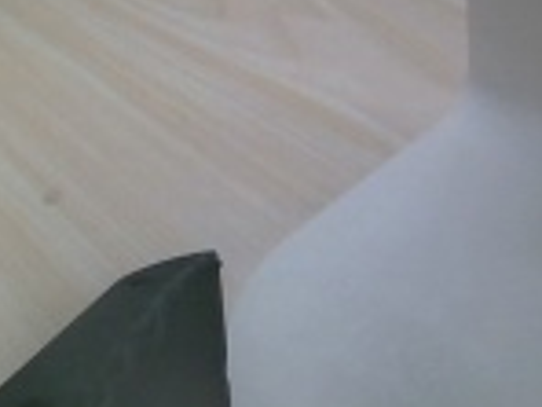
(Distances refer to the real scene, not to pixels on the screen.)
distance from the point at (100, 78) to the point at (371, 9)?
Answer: 9 cm.
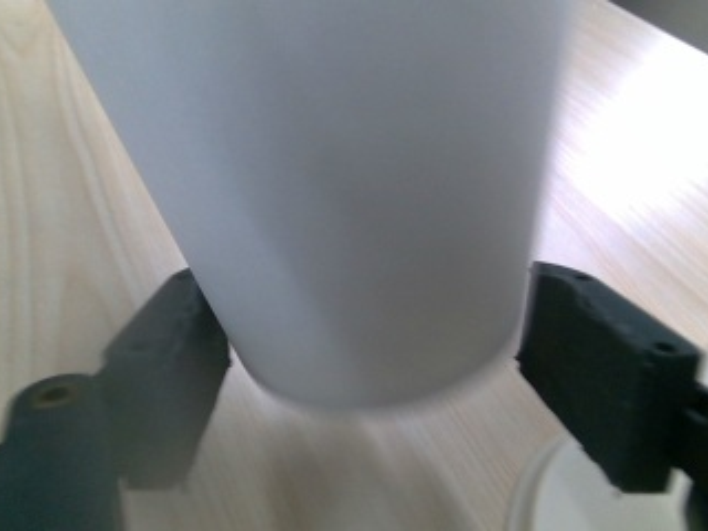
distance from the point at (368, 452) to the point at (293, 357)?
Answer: 7 cm.
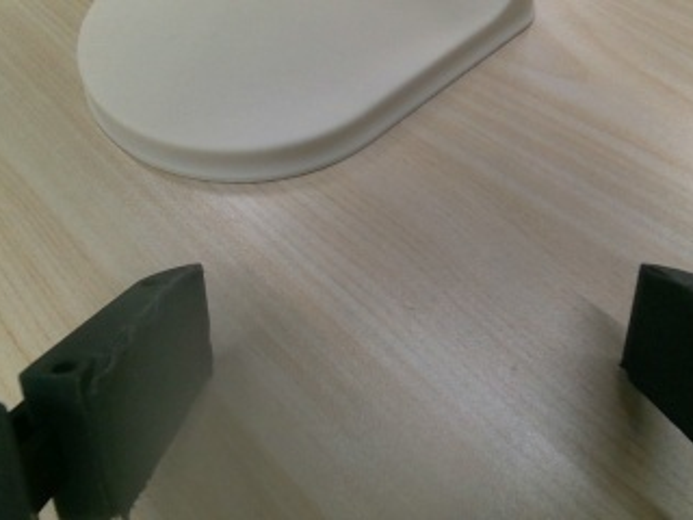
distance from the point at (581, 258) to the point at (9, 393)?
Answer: 13 cm.
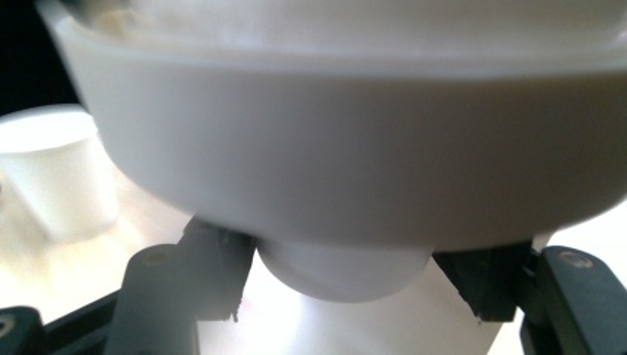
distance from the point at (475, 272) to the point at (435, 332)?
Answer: 10 cm.
